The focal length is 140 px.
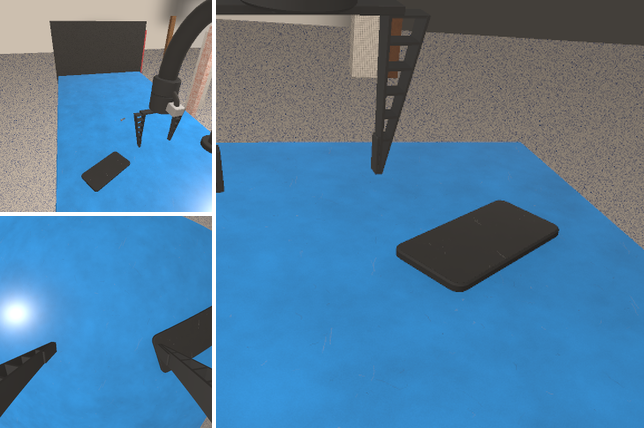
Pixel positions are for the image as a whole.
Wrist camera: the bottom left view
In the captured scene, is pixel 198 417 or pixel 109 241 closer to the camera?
pixel 109 241

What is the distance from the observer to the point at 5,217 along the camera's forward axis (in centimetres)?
17.8

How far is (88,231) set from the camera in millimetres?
192

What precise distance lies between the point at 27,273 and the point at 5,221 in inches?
5.97

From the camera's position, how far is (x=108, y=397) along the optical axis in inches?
8.79

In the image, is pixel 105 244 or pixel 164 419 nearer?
pixel 105 244

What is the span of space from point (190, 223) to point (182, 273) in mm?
122

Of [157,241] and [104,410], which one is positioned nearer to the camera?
[157,241]

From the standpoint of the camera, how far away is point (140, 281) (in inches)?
8.03

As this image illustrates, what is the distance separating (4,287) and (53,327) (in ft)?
0.403

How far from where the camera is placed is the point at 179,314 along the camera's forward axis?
0.211 meters

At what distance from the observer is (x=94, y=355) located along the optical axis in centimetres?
21.4

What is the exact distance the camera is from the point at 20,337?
8.14 inches

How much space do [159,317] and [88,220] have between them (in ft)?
0.664

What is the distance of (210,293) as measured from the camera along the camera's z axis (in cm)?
20.9

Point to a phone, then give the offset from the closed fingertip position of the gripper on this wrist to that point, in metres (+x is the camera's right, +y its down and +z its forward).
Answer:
(191, 335), offset (0.147, -0.004, 0.069)

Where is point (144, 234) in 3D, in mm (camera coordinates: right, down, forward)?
(64, -146, 195)

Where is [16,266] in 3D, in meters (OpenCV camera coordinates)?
(-0.156, -0.097, 0.194)
